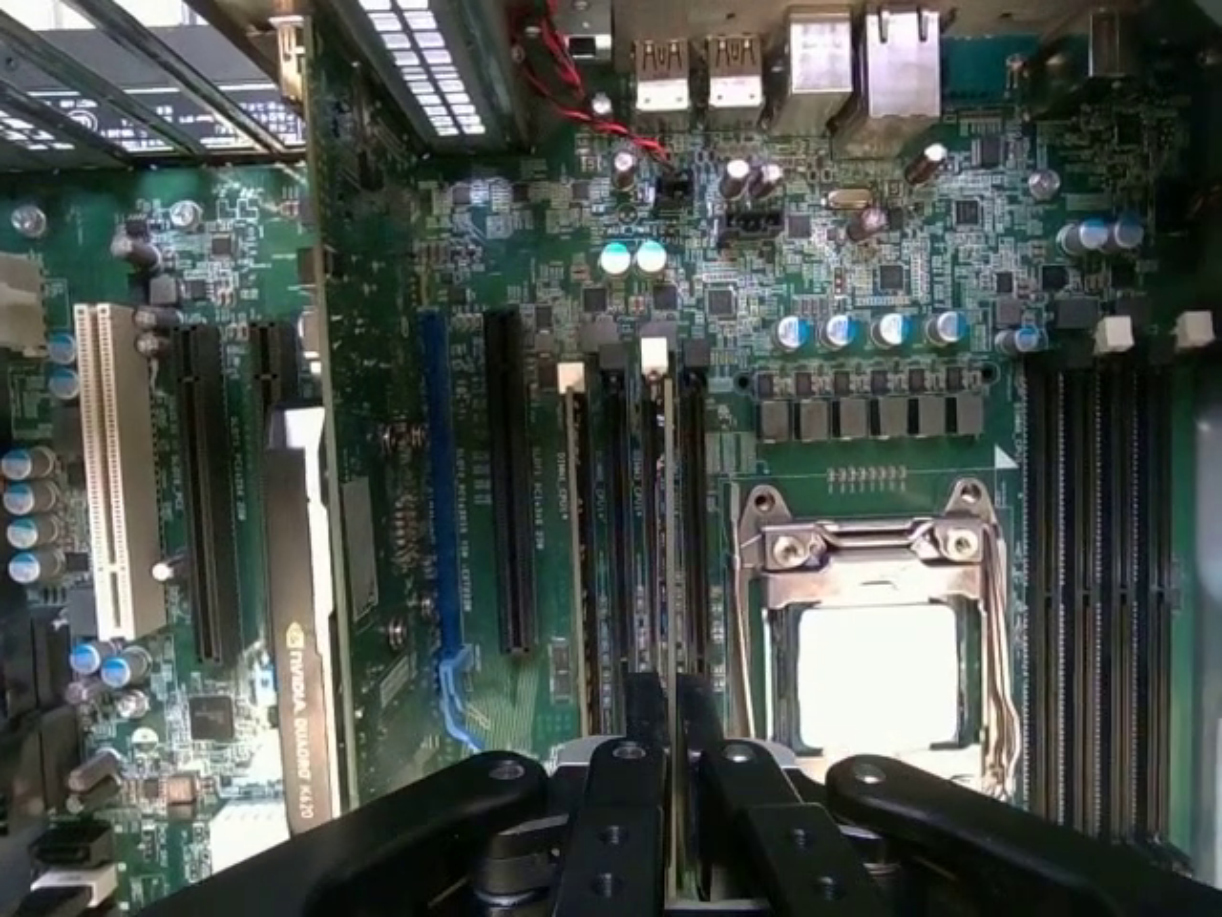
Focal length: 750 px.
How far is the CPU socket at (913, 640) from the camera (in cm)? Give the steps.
Physical size ≈ 6.6 cm
Edge pixels: (766, 646), (1006, 637)
Size in pixels = √((1006 - 766)² + (646 - 637)²) = 240 px
Distance from the camera = focal length × physical size / size in pixels = 750 × 6.6 / 240 = 20.6 cm
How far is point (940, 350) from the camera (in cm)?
20.1
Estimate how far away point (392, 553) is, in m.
0.160
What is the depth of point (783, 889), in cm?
7.3
